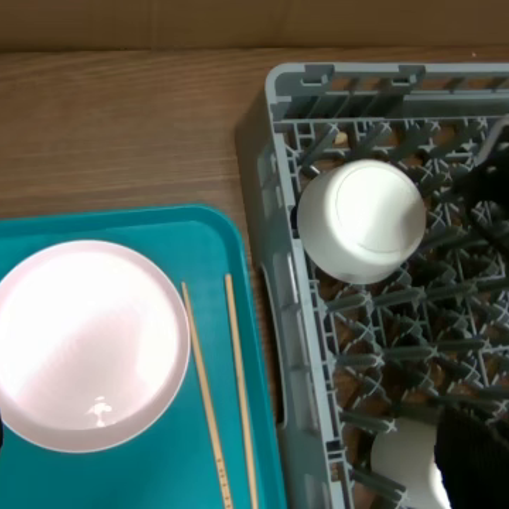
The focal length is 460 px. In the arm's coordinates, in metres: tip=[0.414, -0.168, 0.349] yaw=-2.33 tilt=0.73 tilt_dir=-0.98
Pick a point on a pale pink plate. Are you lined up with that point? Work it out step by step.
Pale pink plate: at (82, 345)
Where the gripper would land if it went straight down: (147, 383)
Error right in the image ≈ -0.060 m
Error up in the image ≈ 0.034 m
Image right, in the arm's axes = (cos(yaw), sin(yaw)) = (cos(-2.33), sin(-2.33)) = (-0.688, -0.725)
Image up, in the arm's axes = (-sin(yaw), cos(yaw)) = (0.725, -0.688)
Move = error right × image right + error up × image up = -0.060 × (-0.688, -0.725) + 0.034 × (0.725, -0.688) = (0.066, 0.020) m
Target = tip + move = (0.414, -0.168) + (0.066, 0.020) = (0.480, -0.148) m
Distance to move = √(0.066² + 0.020²) = 0.069 m
Lined up (within 0.02 m)? 0.069 ≥ 0.02, so no
